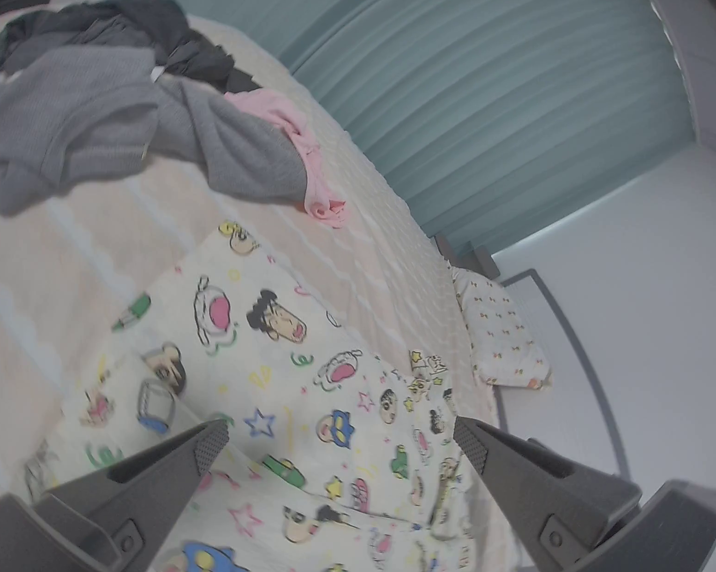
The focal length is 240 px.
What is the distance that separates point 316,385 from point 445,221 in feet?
5.134

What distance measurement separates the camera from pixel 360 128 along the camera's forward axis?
1163 millimetres

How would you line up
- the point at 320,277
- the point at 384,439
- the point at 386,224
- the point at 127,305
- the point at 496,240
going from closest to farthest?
the point at 127,305 < the point at 384,439 < the point at 320,277 < the point at 386,224 < the point at 496,240

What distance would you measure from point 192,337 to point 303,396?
0.111 m

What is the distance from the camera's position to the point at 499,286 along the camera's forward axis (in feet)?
4.092

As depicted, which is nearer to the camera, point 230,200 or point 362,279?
point 230,200

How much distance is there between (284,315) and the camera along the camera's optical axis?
0.231 m

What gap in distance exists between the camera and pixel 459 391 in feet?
1.842

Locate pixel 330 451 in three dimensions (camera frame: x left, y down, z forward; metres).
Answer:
(0.025, 0.158, 0.195)

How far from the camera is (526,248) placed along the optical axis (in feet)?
4.837

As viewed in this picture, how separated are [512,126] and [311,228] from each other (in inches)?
55.16

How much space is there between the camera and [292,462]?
0.542 feet

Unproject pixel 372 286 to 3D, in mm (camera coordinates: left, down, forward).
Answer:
(-27, 1, 442)

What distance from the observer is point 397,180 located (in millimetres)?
1352

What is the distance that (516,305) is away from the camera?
1.234m

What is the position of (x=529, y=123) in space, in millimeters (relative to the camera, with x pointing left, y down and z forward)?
(-956, -910, 1024)

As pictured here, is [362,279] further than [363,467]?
Yes

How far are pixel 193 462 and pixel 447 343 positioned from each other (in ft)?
2.236

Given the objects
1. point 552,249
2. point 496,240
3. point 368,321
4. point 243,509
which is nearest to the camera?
point 243,509

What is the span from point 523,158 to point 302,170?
1.479 metres

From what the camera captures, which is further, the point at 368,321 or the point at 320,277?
the point at 368,321

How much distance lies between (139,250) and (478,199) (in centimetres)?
166.3

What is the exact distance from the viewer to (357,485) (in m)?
0.201
